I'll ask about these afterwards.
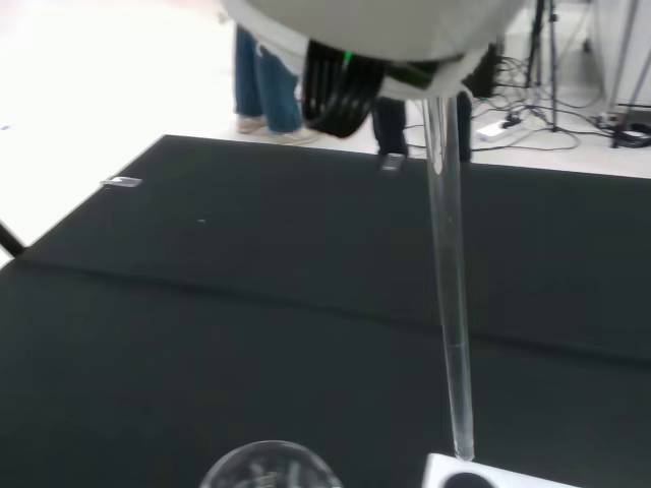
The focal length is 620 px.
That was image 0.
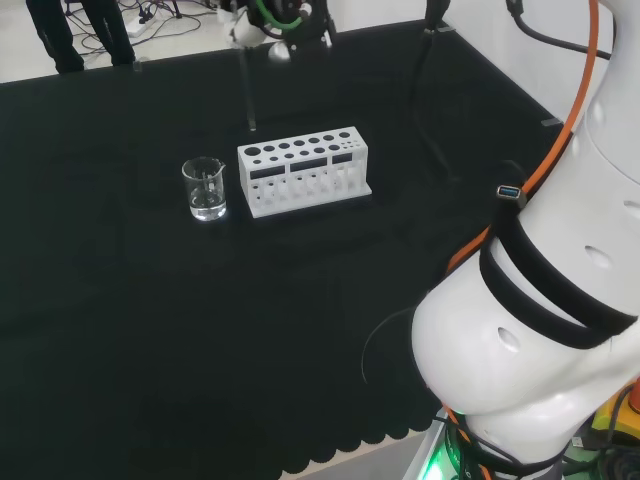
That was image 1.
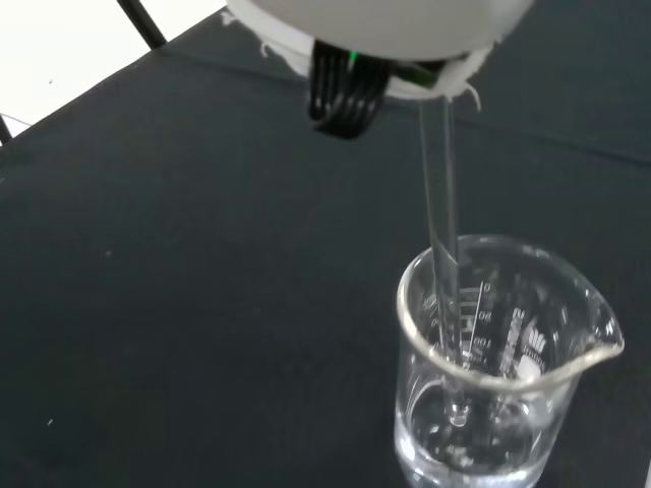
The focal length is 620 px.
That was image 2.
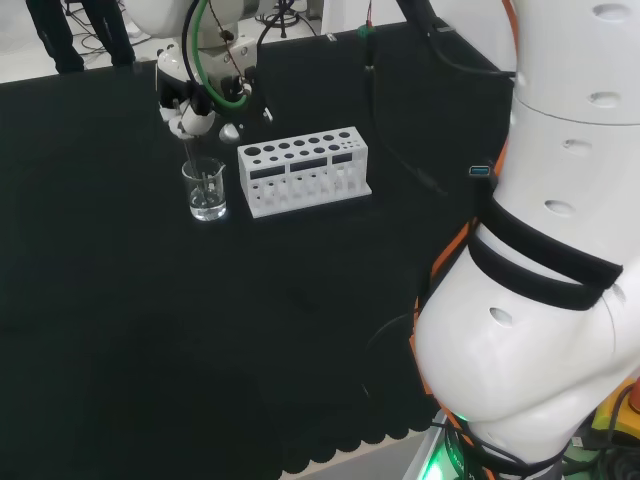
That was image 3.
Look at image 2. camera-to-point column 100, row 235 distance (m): 0.39
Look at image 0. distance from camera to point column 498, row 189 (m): 0.75
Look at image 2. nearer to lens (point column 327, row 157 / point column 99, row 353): point column 99, row 353
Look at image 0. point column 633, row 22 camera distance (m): 2.56
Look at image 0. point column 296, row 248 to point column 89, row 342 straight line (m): 0.22
